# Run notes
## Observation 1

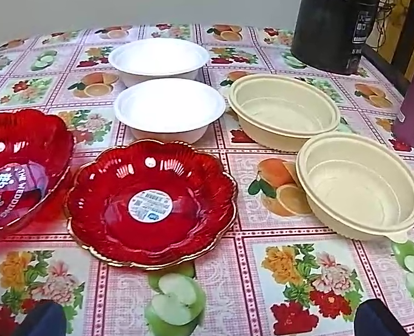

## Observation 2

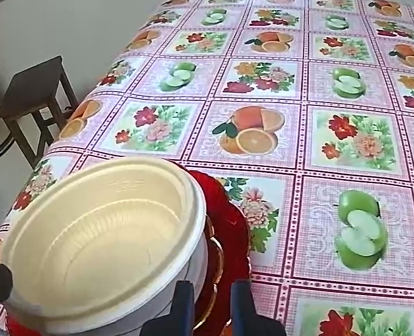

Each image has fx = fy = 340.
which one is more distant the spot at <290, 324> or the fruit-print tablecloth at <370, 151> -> From the camera's viewpoint, the farther of the spot at <290, 324> and the fruit-print tablecloth at <370, 151> is the fruit-print tablecloth at <370, 151>.
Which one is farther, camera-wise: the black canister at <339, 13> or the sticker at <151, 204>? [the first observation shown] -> Of the black canister at <339, 13> and the sticker at <151, 204>, the more remote from the camera is the black canister.
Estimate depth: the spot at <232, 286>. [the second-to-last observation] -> The range from the camera to the spot at <232, 286> is 27.4 centimeters.
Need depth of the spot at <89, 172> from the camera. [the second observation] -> The estimated depth of the spot at <89, 172> from the camera is 26.4 centimeters.
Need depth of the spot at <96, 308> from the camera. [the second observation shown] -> The range from the camera to the spot at <96, 308> is 15.2 centimeters.
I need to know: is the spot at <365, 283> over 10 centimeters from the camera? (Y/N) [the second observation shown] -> Y
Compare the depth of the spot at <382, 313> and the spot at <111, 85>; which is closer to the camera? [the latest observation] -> Checking the spot at <382, 313> against the spot at <111, 85>, the one with less depth is the spot at <382, 313>.
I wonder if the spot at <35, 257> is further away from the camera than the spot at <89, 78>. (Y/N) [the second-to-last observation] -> N
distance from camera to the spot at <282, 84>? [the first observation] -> Along the camera's viewing axis, the spot at <282, 84> is 47.8 centimeters out.
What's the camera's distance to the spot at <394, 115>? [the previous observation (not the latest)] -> The spot at <394, 115> appears at a camera distance of 54.7 centimeters.
